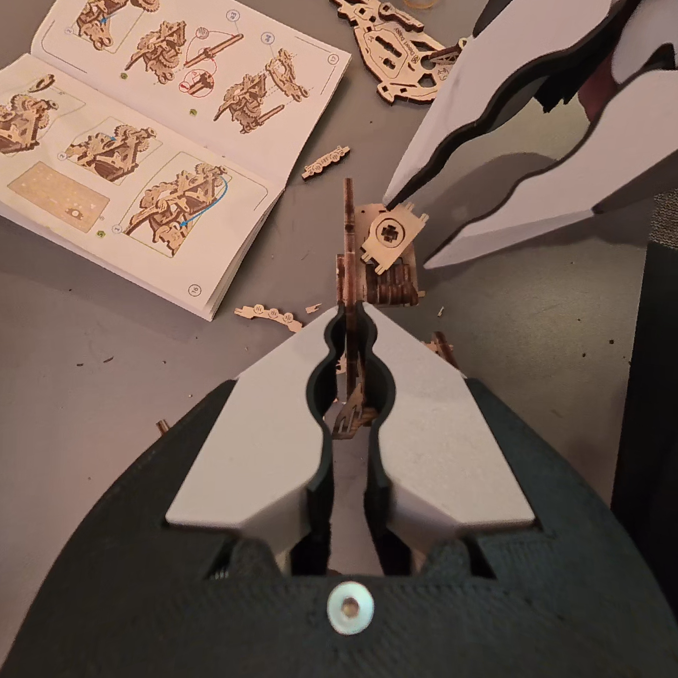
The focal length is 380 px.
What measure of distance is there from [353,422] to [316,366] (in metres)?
0.039

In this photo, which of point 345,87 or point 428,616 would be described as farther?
point 345,87

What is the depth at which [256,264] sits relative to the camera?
22.0 centimetres

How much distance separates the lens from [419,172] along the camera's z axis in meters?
0.149

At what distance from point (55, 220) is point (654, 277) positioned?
1.197 ft

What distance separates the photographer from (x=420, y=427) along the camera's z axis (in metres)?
0.080

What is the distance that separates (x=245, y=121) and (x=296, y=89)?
3.6 cm

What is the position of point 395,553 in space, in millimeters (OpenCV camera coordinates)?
(31, 119, 203)

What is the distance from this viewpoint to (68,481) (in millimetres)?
206

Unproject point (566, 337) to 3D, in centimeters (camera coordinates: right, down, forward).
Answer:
(13.5, 0.0, 21.8)

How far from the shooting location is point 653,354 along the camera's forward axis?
22.3cm

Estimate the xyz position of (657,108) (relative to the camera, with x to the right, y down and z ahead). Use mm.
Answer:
(95, -68, 110)

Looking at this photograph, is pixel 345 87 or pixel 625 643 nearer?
pixel 625 643

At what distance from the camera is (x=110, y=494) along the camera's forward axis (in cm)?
6.9

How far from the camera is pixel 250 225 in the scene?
0.210m

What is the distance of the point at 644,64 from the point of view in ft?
0.406

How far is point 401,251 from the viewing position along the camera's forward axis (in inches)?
6.44

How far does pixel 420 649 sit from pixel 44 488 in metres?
0.236

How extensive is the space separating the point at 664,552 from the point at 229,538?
266 millimetres

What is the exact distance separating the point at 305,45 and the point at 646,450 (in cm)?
31.1
